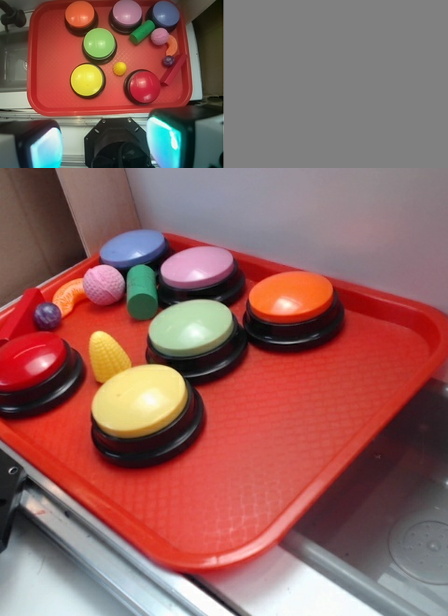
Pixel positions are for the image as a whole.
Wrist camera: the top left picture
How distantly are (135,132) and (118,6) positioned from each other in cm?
30.8

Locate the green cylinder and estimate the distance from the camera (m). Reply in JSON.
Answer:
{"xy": [141, 32], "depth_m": 0.269}

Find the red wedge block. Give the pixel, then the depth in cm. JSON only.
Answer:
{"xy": [173, 71], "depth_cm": 27.0}

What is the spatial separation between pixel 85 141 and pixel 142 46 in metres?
0.28

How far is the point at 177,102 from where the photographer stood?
28.9 cm

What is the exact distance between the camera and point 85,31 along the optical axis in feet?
0.93

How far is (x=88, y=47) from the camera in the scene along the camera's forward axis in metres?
0.26

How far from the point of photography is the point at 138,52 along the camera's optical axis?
297mm

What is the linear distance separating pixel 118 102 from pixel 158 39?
0.18 metres

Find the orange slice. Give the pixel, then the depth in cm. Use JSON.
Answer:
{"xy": [172, 44], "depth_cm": 28.5}

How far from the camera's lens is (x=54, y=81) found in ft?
0.97

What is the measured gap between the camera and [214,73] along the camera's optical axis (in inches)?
10.74

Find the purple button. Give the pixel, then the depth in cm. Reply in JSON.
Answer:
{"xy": [126, 13], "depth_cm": 26.6}

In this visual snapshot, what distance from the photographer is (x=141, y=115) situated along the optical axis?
0.29m

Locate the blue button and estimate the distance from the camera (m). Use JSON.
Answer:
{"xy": [165, 13], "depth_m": 0.264}

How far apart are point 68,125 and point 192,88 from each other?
34.4cm

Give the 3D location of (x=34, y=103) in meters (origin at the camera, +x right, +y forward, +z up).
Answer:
(-0.184, 0.286, -0.045)

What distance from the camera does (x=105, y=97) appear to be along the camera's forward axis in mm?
294

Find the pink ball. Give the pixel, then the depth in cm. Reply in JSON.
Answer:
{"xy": [159, 36], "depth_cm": 26.2}

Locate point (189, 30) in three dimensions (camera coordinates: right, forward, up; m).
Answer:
(0.238, 0.308, 0.157)
